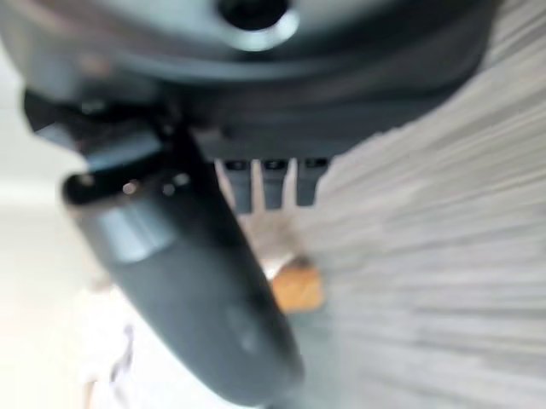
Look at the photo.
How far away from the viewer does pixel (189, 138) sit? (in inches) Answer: Approx. 2.4 inches
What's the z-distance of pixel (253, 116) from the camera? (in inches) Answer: Approx. 2.4 inches
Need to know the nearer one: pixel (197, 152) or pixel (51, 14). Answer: Pixel (51, 14)
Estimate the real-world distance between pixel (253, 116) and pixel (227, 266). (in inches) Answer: Approx. 1.4 inches
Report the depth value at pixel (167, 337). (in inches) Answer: Approx. 2.7 inches
